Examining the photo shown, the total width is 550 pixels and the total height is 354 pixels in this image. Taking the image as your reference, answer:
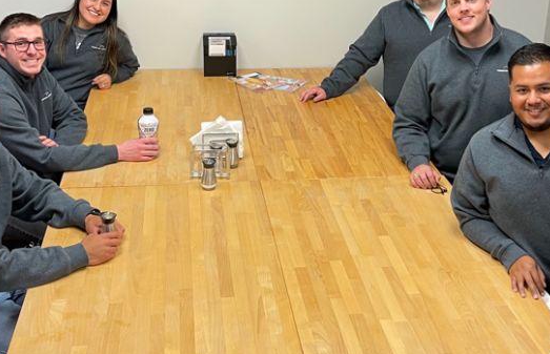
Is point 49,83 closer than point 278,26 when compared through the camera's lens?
Yes

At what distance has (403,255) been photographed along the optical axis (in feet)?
9.85

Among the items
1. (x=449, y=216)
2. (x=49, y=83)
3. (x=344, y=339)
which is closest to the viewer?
(x=344, y=339)

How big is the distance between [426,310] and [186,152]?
1.63m

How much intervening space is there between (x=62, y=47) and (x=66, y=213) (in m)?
1.79

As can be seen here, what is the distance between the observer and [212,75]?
518 cm

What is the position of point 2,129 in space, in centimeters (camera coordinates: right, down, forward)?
(-119, -21, 377)

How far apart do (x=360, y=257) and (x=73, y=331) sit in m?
1.02

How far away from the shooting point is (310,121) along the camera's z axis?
4.39m

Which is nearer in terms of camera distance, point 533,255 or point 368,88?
point 533,255

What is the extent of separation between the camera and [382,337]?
99.5 inches

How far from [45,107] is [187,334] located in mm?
2006

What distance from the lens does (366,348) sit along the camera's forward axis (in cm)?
247

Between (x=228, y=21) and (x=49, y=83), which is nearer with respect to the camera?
(x=49, y=83)

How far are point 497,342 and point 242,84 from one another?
9.40ft

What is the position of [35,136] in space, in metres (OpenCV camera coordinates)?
(-1.06, -0.18, 3.81)

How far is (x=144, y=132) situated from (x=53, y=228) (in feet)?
2.91

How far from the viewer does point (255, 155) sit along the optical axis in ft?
12.8

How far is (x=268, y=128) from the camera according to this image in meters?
4.26

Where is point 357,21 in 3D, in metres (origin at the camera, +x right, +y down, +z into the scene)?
(0.53, -1.01, 5.48)

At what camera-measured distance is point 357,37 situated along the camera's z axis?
553cm

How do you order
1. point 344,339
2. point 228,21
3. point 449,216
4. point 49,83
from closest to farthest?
point 344,339 → point 449,216 → point 49,83 → point 228,21

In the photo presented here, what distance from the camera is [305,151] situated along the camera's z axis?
3.97 metres
